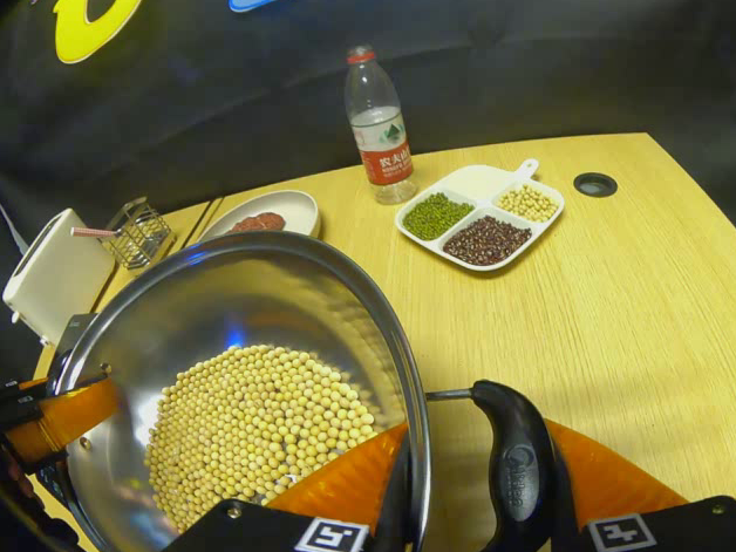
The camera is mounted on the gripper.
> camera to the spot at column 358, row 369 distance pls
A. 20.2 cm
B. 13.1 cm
A
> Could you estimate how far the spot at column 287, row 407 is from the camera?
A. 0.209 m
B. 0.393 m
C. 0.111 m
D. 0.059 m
A
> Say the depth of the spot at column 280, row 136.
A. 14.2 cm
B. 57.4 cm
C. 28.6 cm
B
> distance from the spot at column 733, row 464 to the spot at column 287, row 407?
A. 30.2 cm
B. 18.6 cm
A
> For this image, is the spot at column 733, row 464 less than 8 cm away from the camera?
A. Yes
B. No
B
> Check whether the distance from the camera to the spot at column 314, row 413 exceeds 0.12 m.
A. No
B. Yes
B
